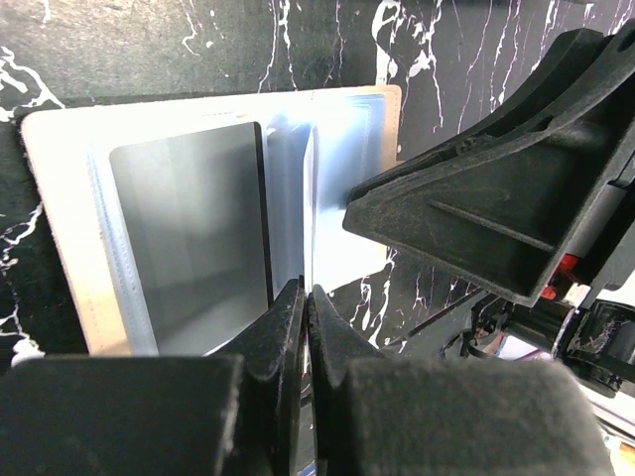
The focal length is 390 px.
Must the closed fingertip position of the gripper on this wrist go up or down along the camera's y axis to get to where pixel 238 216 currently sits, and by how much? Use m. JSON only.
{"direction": "up", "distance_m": 0.028}

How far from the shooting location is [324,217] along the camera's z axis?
0.599 ft

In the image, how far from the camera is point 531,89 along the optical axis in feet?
0.53

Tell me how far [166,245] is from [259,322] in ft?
0.15

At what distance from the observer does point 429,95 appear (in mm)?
220

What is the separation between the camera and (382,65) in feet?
0.61

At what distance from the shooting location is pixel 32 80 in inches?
3.91

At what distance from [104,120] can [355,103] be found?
105 mm

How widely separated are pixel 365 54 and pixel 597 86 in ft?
0.31

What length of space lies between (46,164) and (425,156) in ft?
0.47

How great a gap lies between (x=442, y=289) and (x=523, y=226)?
183 mm

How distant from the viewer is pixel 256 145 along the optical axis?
0.14 meters

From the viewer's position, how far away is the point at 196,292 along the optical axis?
14.2 centimetres

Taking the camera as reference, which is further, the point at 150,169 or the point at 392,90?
the point at 392,90

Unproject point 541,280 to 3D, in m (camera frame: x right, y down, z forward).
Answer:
(0.086, 0.015, 0.143)

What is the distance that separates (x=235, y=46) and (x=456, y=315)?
0.32 m

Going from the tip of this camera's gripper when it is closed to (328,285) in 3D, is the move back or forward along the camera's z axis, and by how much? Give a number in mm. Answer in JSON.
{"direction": "forward", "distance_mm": 57}

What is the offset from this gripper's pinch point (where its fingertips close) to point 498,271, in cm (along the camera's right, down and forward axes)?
(7.7, -0.7, 0.6)

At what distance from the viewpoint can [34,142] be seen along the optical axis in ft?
0.32

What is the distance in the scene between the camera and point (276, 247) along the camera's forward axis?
0.16 m

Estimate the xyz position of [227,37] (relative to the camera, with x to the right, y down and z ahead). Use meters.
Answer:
(-0.028, -0.069, 0.130)

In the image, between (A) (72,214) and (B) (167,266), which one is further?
(B) (167,266)

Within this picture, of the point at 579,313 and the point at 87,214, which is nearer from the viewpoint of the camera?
the point at 87,214

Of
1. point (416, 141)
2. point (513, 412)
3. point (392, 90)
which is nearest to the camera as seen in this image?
point (513, 412)

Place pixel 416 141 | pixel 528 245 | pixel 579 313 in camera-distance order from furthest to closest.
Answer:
pixel 579 313 → pixel 416 141 → pixel 528 245

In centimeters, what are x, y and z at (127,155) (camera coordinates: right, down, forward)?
(-5.2, -2.4, 11.0)

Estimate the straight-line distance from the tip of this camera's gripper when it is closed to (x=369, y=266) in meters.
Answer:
0.08
